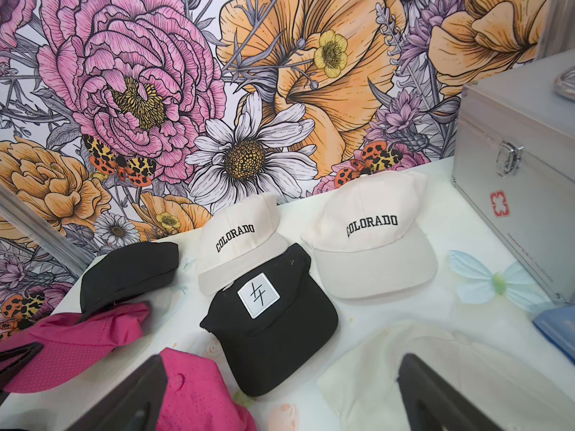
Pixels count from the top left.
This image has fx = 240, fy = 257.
Relative to the camera, the spot at pixel (298,207) sits at a depth of 561 millimetres.
From the lens, the patched black cap @ (271,336) is about 328 millimetres away.
Relative to the camera, the spot at pixel (467,216) sits at a depth of 395 millimetres.
The z-distance from the camera to the spot at pixel (380,268) is 360 millimetres.
